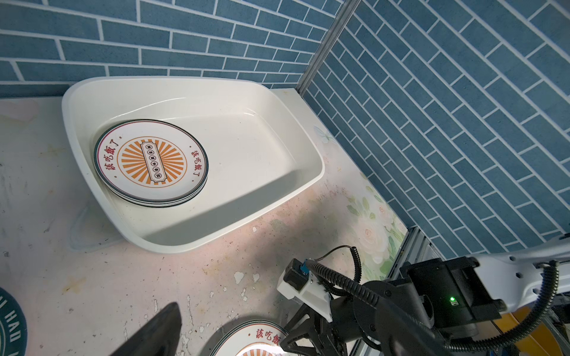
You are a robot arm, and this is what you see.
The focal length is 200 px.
Tell me the distance from the viewpoint to the spot at 200,146. (Unit: centimeters)

Around 43 cm.

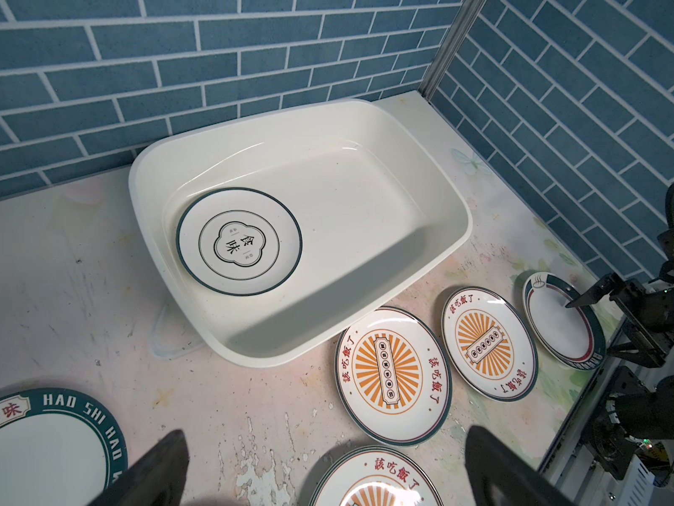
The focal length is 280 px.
Tell me the distance from the viewpoint to the spot at 88,374. (Unit: centimeters)

Around 30 cm.

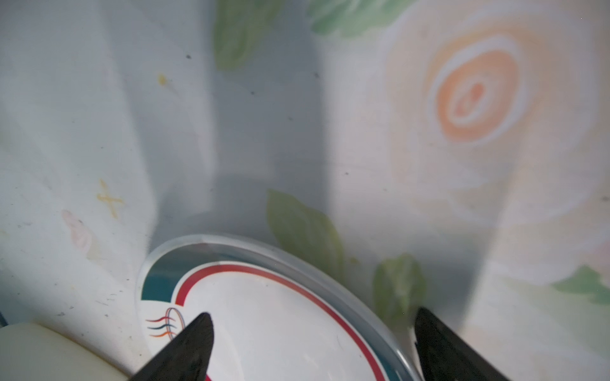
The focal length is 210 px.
Tell me the distance from the viewpoint to the spot at 84,321. (Unit: centimeters)

Around 23 cm.

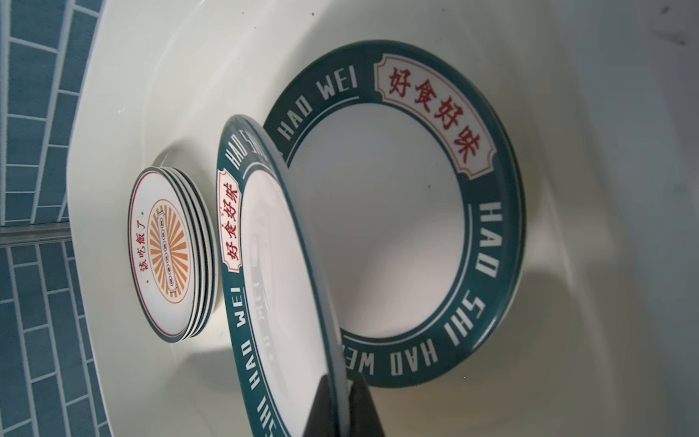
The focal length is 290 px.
Tell me the distance from the viewpoint to the spot at 183,222. (Unit: centimeters)

Around 29 cm.

